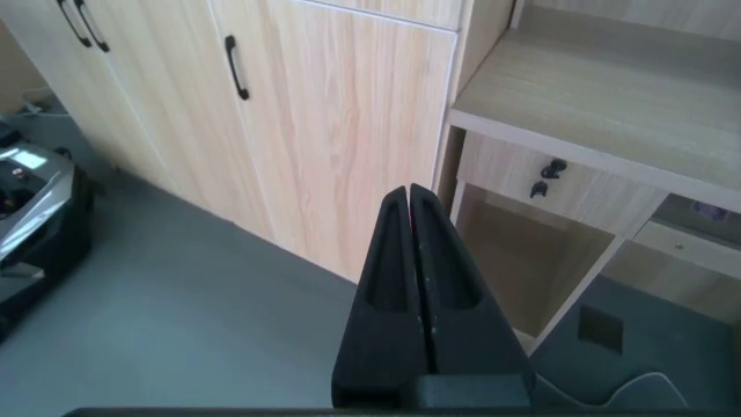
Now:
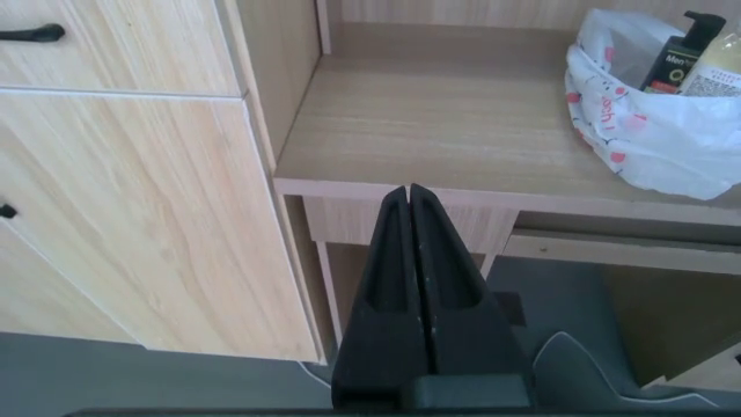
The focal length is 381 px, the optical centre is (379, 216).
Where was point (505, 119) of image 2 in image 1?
[678, 113]
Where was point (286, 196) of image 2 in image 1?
[452, 127]
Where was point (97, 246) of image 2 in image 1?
[288, 139]
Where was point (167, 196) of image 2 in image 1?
[360, 107]
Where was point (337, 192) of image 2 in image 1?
[500, 134]
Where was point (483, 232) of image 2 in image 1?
[621, 209]
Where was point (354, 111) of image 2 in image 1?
[529, 77]
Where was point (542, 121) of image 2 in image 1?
[720, 122]
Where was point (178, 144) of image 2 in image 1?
[389, 63]
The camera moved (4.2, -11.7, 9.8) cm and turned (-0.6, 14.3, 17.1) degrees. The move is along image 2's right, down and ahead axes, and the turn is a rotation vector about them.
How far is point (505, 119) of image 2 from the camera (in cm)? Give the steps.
Match in image 1: (678, 113)
Lens distortion: small
With the camera's turn undone = (678, 113) rotated by (0.6, -14.3, -17.1) degrees = (513, 63)
Parallax in y = 63 - 119 = -56 px
Pixels from centre = 63 - 216 = -153 px
Depth = (focal length · move down - pixels from centre · move ahead) / parallax = (381 · (-11.7) - (-153) · 9.8) / (-56) = (-4457.7 - (-1499.4)) / (-56) = -2958.3 / (-56) = 52.8 cm
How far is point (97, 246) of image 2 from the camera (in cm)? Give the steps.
Match in image 1: (288, 139)
Lens distortion: small
With the camera's turn undone = (288, 139) rotated by (0.6, -14.3, -17.1) degrees = (157, 175)
Parallax in y = 175 - 246 = -71 px
Pixels from centre = 175 - 216 = -41 px
Depth = (focal length · move down - pixels from centre · move ahead) / parallax = (381 · (-11.7) - (-41) · 9.8) / (-71) = (-4457.7 - (-401.8)) / (-71) = -4055.9 / (-71) = 57.1 cm
